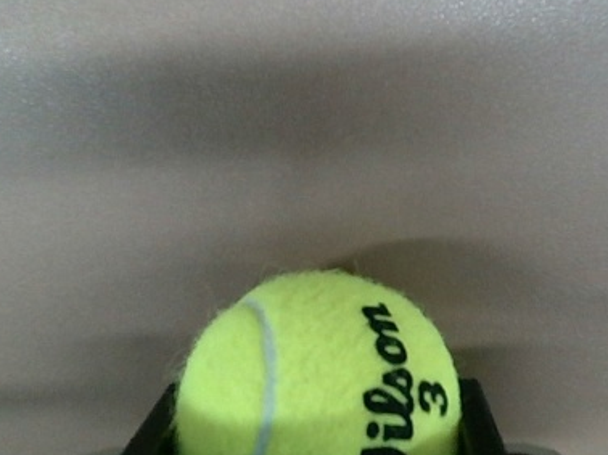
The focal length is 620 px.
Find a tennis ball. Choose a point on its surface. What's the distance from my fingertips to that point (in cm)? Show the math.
Where the fingertips would meet: pixel (324, 409), depth ≈ 16.4 cm
Tennis ball: pixel (317, 397), depth ≈ 11.5 cm
Forward = object depth - fingertip depth = 11.5 - 16.4 = -4.9 cm
Right of the fingertips ≈ 0.2 cm
Down from the fingertips ≈ -2.0 cm
Straight-line distance = √(forward² + right² + down²) = √((-4.9)² + 0.2² + (-2.0)²) = 5.3 cm
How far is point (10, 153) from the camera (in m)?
0.167
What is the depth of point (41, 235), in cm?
17.2
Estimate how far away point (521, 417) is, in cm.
17.4
